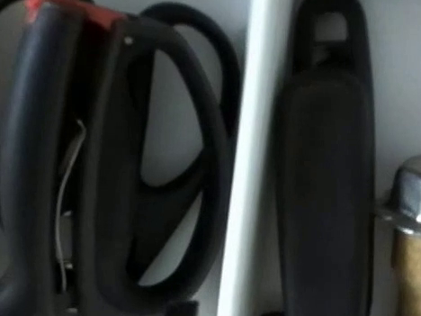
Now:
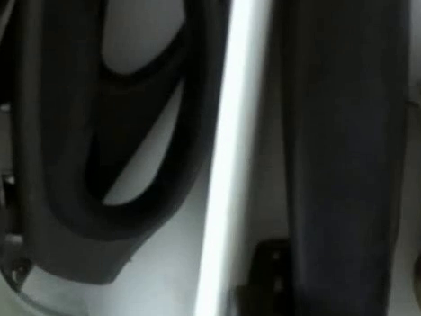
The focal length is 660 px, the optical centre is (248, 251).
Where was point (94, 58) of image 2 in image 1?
[135, 179]
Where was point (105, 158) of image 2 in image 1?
[141, 249]
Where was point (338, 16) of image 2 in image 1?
[316, 154]
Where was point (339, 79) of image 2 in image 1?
[317, 200]
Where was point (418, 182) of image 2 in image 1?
[388, 269]
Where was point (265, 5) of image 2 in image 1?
[261, 148]
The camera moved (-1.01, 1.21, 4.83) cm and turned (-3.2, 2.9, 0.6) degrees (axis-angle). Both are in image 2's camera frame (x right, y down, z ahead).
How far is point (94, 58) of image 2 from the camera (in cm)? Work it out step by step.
Same point in image 1: (135, 179)
Lens distortion: small
Without the rotation = (135, 179) rotated by (3.2, -2.9, -0.6) degrees = (98, 142)
Shift in y = 142 − 58 = 84 px
Pixels from centre = 142 − 251 = -109 px
Depth = (focal length × move down − pixels from centre × move ahead) / shift = (660 × 1.21 − (-109) × 4.83) / 84 = (798.6 − (-526.47)) / 84 = 1325.07 / 84 = 15.8 cm
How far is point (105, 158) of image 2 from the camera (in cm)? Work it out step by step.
Same point in image 1: (141, 249)
Lens distortion: small
Without the rotation = (141, 249) rotated by (3.2, -2.9, -0.6) degrees = (106, 213)
Shift in y = 213 − 158 = 55 px
Pixels from centre = 213 − 251 = -38 px
Depth = (focal length × move down − pixels from centre × move ahead) / shift = (660 × 1.21 − (-38) × 4.83) / 55 = (798.6 − (-183.54)) / 55 = 982.14 / 55 = 17.9 cm
